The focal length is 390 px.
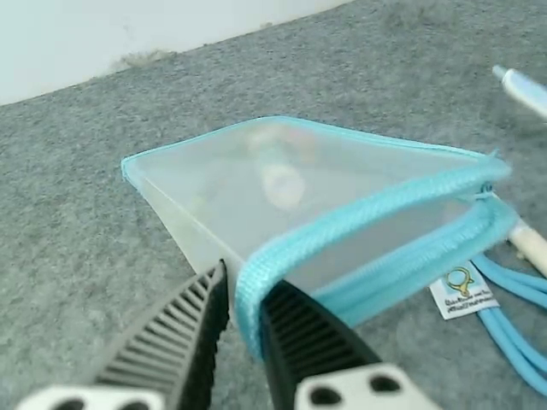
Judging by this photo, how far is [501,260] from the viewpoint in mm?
199

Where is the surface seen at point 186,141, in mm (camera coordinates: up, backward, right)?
(46, -278, -61)

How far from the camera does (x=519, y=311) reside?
0.597ft

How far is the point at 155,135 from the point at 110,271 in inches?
4.77

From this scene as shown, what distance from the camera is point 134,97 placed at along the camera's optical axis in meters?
0.34

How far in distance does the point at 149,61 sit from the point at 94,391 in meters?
0.37

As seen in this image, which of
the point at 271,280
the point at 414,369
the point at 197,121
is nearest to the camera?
the point at 271,280

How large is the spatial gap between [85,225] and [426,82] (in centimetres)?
27.1

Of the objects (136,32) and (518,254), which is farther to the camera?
(136,32)

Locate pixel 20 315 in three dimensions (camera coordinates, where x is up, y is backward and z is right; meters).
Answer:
(-0.061, -0.212, -0.137)

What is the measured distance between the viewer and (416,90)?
29.8 cm

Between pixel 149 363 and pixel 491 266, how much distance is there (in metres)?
0.18

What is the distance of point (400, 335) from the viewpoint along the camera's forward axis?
181 millimetres

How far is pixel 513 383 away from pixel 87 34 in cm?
40.4

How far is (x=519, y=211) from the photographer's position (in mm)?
215

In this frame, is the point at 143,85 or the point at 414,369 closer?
the point at 414,369

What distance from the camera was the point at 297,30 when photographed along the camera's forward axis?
38.7cm

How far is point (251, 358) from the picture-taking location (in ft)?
0.60

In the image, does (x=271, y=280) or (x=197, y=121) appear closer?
(x=271, y=280)

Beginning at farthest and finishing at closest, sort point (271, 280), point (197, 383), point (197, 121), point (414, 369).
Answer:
point (197, 121), point (414, 369), point (271, 280), point (197, 383)

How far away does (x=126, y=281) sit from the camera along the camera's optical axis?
21.8cm

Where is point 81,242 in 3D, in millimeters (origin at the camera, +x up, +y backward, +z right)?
(-23, -240, -118)

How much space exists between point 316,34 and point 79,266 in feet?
0.97
